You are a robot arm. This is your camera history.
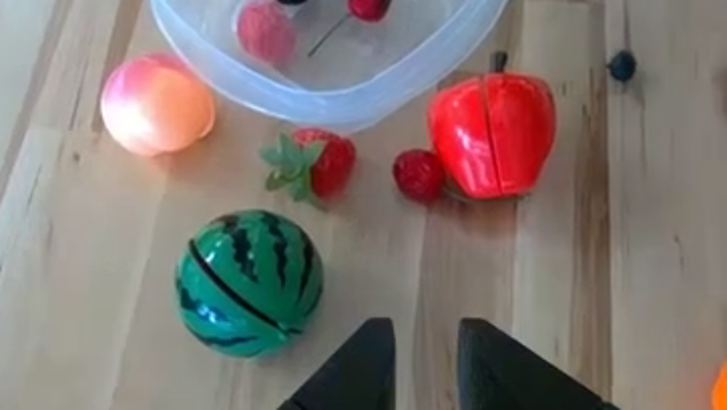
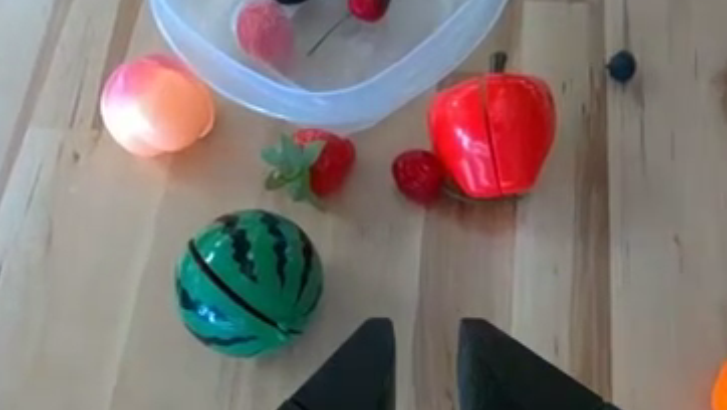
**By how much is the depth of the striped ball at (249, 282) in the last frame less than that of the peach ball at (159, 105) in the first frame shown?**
0.059 m

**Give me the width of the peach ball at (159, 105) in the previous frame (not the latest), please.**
Roughly 0.050 m

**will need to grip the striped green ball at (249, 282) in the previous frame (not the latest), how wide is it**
Roughly 0.059 m

